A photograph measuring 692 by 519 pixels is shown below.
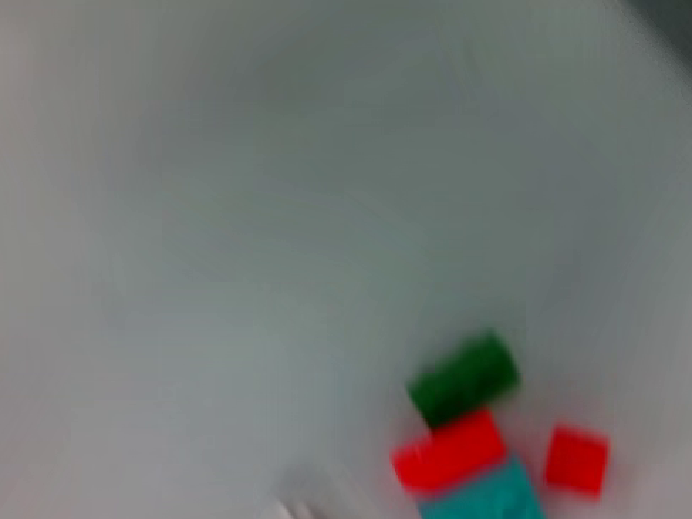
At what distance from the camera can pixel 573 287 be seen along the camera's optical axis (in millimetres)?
278

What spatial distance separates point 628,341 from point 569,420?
0.031m

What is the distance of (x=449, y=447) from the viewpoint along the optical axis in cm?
25.4

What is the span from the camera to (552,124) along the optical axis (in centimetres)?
29.2

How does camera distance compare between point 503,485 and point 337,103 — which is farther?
point 337,103

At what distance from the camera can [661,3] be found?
24.9 cm

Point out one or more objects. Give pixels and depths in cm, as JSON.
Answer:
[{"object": "blocks", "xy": [479, 472], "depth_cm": 24.9}]

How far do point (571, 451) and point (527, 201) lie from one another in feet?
0.271

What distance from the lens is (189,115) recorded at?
308 millimetres

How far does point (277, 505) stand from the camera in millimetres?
270

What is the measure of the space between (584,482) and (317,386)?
0.284 feet

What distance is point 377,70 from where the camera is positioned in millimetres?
304

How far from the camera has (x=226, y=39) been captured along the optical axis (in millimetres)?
313

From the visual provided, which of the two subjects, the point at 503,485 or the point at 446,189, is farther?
the point at 446,189

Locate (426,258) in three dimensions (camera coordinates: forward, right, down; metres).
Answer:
(0.285, 0.027, 0.000)

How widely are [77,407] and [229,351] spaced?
53mm

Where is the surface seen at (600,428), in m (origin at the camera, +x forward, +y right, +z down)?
(0.265, 0.078, 0.052)
